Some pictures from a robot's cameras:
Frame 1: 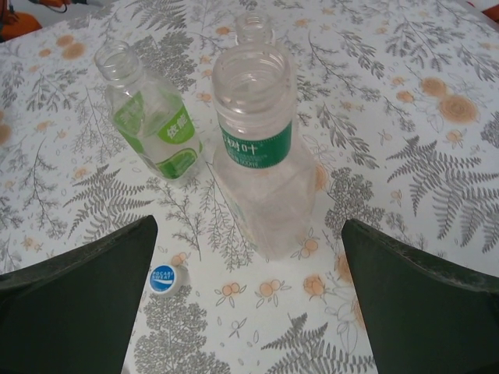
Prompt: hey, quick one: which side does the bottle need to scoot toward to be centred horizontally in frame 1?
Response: right

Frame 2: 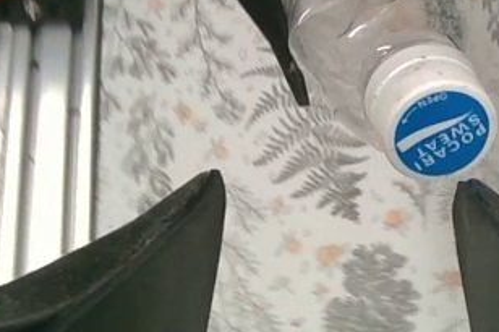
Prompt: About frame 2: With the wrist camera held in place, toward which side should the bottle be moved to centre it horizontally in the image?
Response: left

